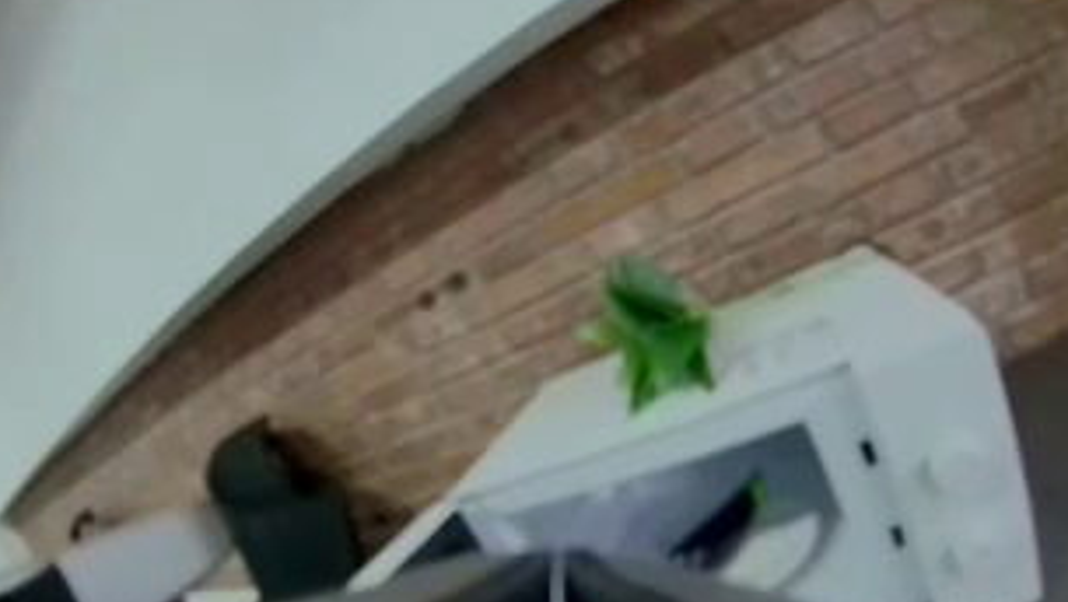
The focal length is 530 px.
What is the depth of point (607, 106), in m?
0.70
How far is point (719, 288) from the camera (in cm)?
70.1
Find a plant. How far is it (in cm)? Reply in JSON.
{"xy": [656, 327], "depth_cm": 42.9}
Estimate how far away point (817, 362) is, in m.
0.33
